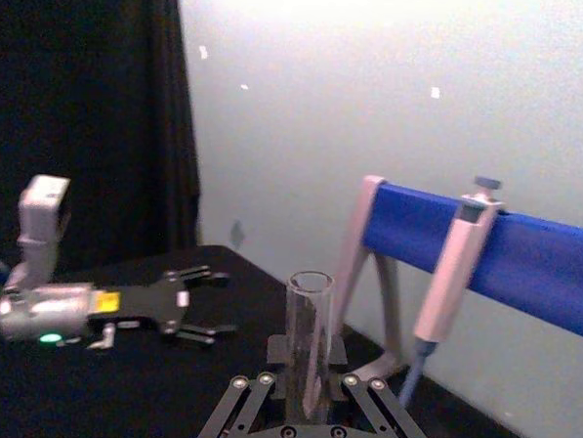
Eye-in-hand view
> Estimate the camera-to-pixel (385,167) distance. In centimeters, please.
52.2 cm.
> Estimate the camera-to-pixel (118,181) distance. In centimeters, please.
94.1 cm.
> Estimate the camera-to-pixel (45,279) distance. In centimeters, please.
35.2 cm.
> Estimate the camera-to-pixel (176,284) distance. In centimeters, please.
43.6 cm.
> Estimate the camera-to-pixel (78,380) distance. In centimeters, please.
47.5 cm.
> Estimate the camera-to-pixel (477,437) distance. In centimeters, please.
41.6 cm.
